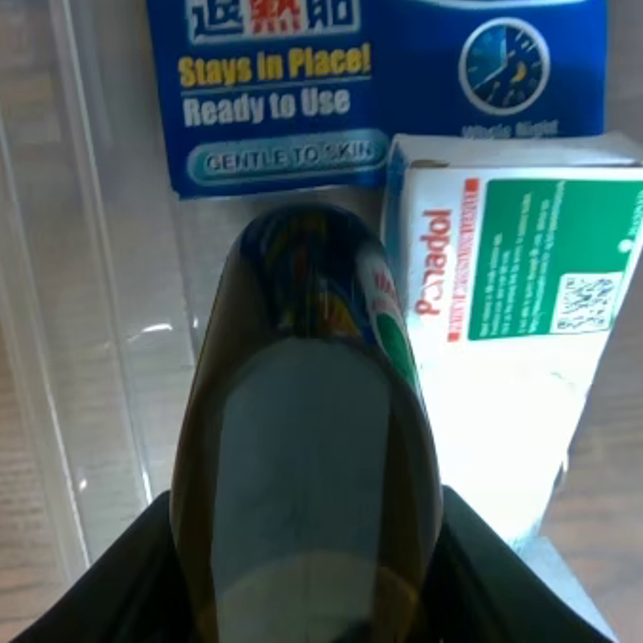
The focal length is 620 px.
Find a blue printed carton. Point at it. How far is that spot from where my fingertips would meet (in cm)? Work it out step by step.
Where the fingertips would meet: pixel (287, 521), depth ≈ 9.5 cm
Blue printed carton: pixel (328, 54), depth ≈ 13.4 cm
Ahead = object depth - fingertip depth = 13.4 - 9.5 = 3.9 cm
Right of the fingertips ≈ 0.8 cm
Down from the fingertips ≈ -8.8 cm
Distance = sqrt(ahead^2 + right^2 + down^2) = sqrt(3.9^2 + 0.8^2 + (-8.8)^2) = 9.7 cm
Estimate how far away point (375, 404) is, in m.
0.070
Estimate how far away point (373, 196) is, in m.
0.142
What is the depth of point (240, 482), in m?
0.066
